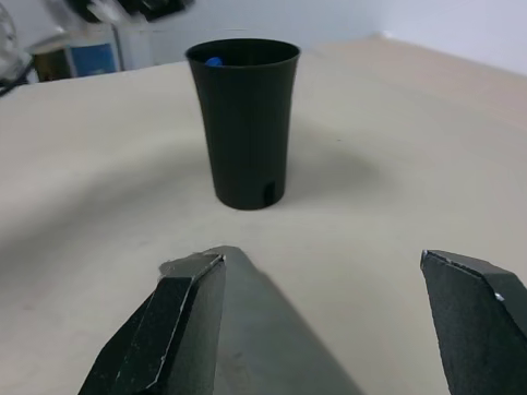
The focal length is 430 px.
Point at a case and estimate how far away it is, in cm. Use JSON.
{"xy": [290, 386], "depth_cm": 20.3}
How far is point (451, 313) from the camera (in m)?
0.087
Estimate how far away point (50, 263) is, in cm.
28.7
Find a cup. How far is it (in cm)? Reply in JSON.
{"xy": [244, 123], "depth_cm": 29.2}
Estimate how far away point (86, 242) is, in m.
0.304
